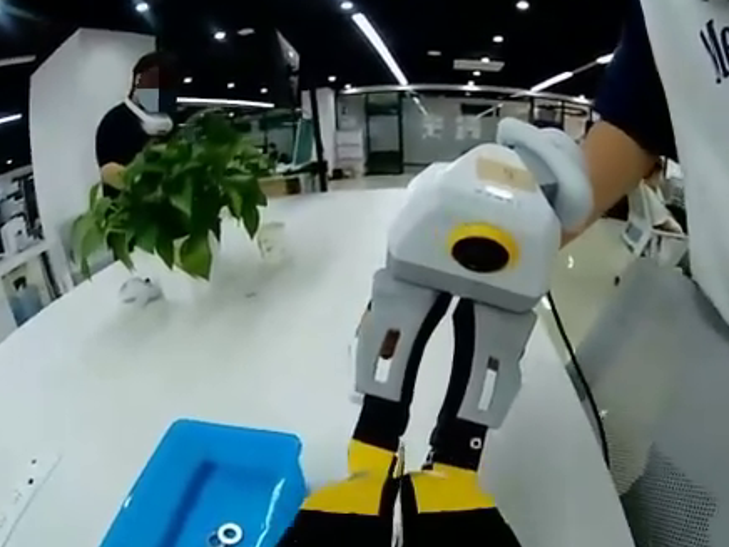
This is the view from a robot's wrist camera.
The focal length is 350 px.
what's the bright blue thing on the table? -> it's a shallow plastic tray or bin.
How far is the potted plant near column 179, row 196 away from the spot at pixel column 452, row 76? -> About 640 cm
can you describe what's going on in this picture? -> a gripper with yellow and black fingertips is held over a white table, next to a blue tray with a small ring in it. there's a leafy green plant further back, and a person in a dark top and a face mask stands behind it. the room has a dark ceiling with bright lights.
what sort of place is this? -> an office or lab-like room
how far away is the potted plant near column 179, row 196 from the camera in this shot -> About 46 cm
